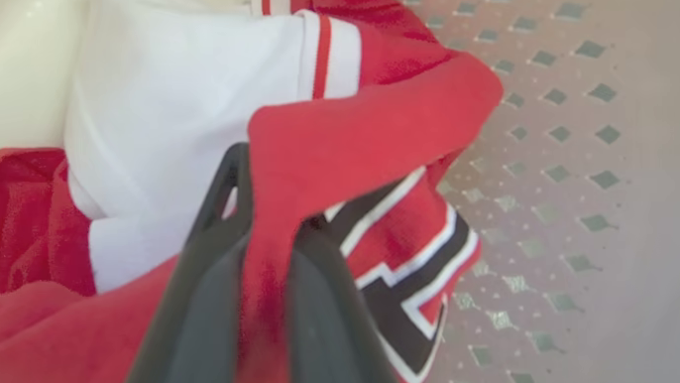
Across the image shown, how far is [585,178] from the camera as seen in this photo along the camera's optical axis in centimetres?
15.8

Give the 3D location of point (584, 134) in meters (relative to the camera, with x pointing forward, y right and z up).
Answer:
(0.157, 0.071, 0.018)

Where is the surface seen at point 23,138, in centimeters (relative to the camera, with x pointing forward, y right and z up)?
(17.0, -12.4, 2.0)

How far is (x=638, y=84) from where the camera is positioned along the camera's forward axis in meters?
0.14

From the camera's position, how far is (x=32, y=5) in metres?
0.16

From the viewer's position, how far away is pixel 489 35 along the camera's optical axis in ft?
0.53

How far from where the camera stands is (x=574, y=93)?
15.5 centimetres

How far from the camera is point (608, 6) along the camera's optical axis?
0.13m

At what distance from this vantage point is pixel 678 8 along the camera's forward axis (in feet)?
0.40

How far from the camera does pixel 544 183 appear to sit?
0.17 meters

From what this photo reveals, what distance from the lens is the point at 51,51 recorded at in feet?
0.57
